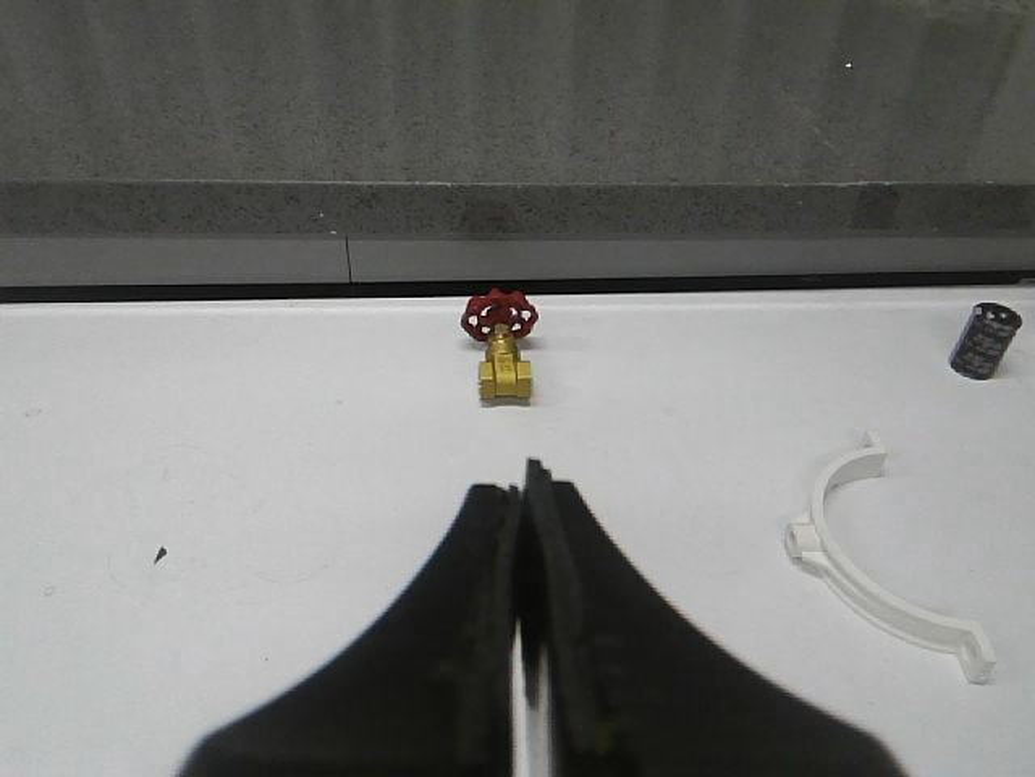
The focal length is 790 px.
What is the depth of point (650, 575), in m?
0.414
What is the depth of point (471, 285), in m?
0.611
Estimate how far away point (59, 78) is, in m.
0.642
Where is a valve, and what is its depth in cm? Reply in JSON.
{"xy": [502, 316], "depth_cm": 53.6}
